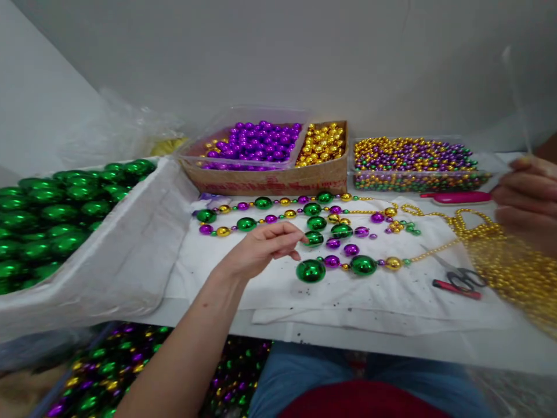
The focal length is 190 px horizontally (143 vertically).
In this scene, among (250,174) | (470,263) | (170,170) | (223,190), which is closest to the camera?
(470,263)

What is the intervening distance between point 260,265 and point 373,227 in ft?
1.227

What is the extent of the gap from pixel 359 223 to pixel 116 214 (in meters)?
0.562

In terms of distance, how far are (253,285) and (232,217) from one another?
0.988 feet

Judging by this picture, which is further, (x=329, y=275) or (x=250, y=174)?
(x=250, y=174)

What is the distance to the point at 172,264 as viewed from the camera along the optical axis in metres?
0.520

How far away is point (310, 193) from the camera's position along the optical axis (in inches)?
24.51

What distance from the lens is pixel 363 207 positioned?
568mm

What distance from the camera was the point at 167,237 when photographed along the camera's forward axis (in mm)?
532

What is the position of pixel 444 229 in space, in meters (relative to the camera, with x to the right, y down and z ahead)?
(0.436, 0.072, 0.434)

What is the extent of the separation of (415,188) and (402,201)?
89mm

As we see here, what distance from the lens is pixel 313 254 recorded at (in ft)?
1.538

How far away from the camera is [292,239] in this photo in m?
0.244

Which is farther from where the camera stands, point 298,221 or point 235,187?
point 235,187

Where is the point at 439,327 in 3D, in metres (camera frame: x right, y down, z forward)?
(0.286, 0.280, 0.294)

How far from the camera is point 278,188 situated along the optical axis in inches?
24.46

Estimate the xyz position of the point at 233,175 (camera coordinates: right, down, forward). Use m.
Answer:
(-0.129, -0.134, 0.580)

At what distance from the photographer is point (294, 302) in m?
0.383

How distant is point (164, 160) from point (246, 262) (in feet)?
1.869

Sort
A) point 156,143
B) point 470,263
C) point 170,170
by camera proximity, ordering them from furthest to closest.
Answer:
point 156,143 > point 170,170 > point 470,263

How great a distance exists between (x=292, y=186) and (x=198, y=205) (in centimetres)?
32.4

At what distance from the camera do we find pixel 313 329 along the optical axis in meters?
0.341

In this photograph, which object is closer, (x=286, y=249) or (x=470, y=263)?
(x=286, y=249)
